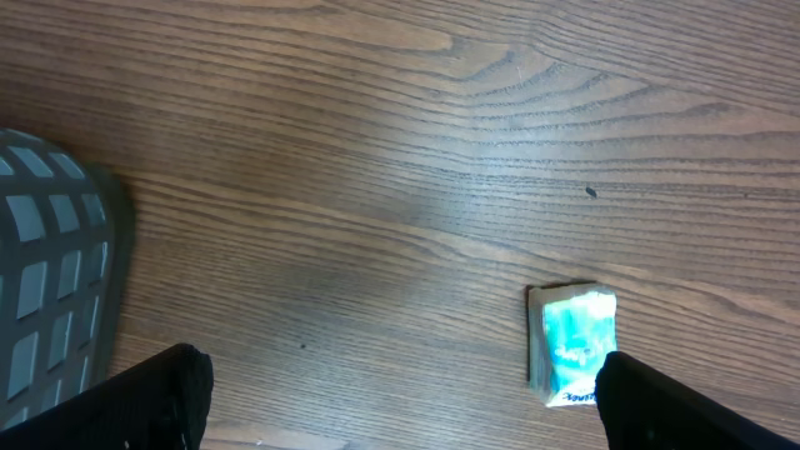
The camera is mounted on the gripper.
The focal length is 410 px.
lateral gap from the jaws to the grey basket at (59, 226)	0.151 meters left
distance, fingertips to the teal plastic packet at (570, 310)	0.187 meters
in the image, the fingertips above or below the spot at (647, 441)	above
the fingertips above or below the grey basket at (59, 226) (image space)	below
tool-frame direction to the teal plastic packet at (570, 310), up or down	down
